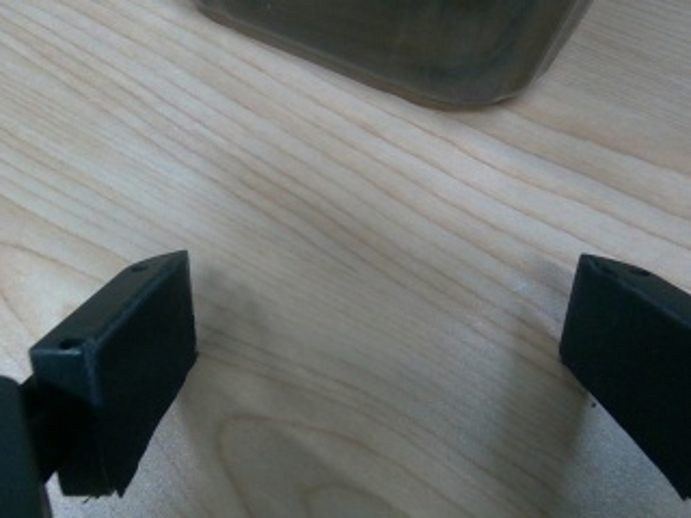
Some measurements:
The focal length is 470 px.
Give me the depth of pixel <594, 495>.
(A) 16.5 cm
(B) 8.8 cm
(B)
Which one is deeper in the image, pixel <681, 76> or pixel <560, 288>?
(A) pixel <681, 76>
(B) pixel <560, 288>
(A)
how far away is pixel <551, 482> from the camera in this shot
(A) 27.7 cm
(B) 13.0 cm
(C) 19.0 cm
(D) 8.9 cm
(D)
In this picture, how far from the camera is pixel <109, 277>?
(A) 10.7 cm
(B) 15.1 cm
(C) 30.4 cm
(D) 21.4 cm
(A)
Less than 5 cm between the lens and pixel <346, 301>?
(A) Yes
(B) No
(B)
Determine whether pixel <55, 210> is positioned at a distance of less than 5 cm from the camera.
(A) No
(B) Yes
(A)
